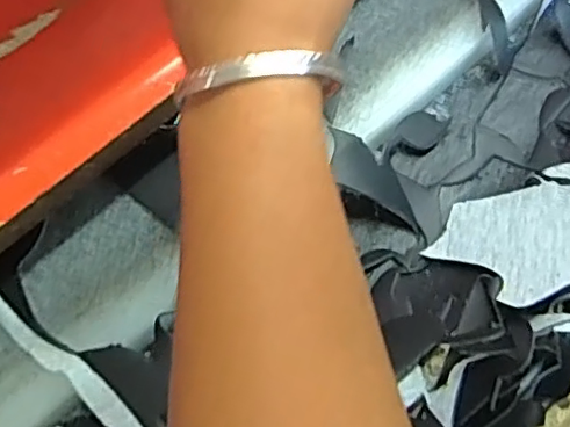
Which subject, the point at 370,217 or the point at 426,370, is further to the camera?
the point at 370,217

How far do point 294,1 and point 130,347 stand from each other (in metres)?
0.295

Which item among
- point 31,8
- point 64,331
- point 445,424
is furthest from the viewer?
point 64,331

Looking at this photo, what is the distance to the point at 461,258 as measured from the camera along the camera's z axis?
472 mm

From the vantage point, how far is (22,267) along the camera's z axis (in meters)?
0.491

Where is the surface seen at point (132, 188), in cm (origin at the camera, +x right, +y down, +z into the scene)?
(-10.5, -1.8, 50.1)

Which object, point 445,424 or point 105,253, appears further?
point 105,253

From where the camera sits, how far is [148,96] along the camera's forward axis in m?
0.444

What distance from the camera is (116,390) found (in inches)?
18.07

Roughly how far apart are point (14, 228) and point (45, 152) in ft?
0.161

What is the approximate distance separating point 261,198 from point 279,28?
6.3cm

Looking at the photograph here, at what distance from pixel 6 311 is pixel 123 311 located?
73 mm

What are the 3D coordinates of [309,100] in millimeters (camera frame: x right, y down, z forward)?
(9, -40, 239)

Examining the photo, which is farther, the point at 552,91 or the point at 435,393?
the point at 552,91

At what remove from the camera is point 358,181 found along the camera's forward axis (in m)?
0.482

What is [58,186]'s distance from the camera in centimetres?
44.7

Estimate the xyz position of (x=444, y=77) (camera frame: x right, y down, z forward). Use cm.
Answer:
(12.0, -10.3, 50.7)

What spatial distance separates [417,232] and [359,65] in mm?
133

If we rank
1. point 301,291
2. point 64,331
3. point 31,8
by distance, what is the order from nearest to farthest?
1. point 301,291
2. point 31,8
3. point 64,331

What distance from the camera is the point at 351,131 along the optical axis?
0.493 meters

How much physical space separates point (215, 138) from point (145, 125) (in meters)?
0.226

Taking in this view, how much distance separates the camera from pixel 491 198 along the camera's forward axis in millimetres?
491

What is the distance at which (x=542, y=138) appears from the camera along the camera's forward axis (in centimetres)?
50.7
